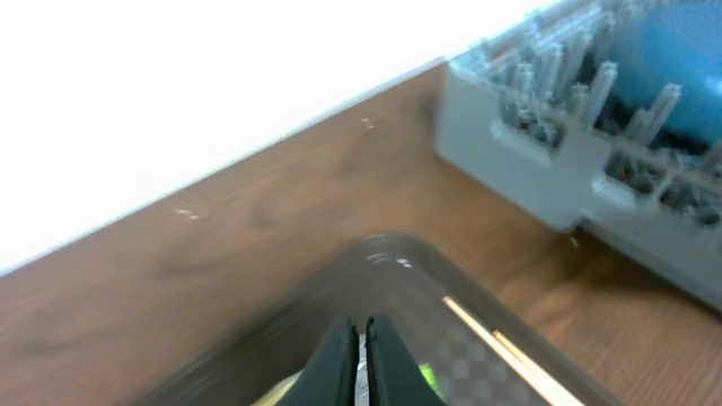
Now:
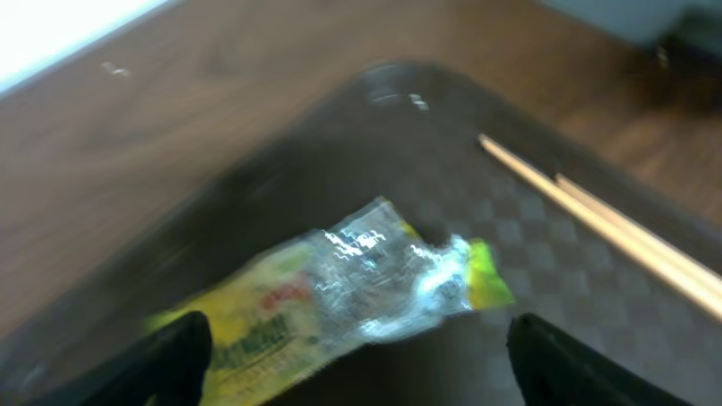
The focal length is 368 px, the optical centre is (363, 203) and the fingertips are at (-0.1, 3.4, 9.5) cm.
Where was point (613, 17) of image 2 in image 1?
[541, 211]
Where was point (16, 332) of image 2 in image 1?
out of view
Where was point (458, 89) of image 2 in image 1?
[432, 258]
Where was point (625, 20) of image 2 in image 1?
[551, 213]
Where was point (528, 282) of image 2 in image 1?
out of view
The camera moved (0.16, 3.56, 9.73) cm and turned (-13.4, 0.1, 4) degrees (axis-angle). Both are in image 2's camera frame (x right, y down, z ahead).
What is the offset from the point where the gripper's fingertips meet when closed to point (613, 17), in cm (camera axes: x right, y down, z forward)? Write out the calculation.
Match in image 1: (541, 211)
Lens distortion: small
Corrected for the turn = (541, 211) rotated by (13.4, -0.1, -4) degrees = (542, 111)
Parallax in y = 111 - 17 = 94 px
Pixels from centre = 111 - 203 = -92 px
Depth = (focal length * move down - pixels from centre * move ahead) / parallax = (368 * 3.56 - (-92) * 9.73) / 94 = (1310.08 - (-895.16)) / 94 = 2205.24 / 94 = 23.5 cm
Right of the camera ~ 16.2 cm
Down from the camera ~ -12.1 cm
From the fingertips = (right, down, depth) - fingertips = (16.2, -12.1, 23.5) - (-0.1, 3.4, 9.5) = (16.3, -15.5, 14.0) cm
Between the fingers? no
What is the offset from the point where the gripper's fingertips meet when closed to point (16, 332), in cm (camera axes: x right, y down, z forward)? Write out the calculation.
Match in image 1: out of view, so can't triangulate
Estimated depth ~ 17.1 cm
Right of the camera ~ -16.4 cm
Down from the camera ~ 6.1 cm
From the fingertips = (right, down, depth) - fingertips = (-16.4, 6.1, 17.1) - (-0.1, 3.4, 9.5) = (-16.3, 2.7, 7.6) cm
Between the fingers? no
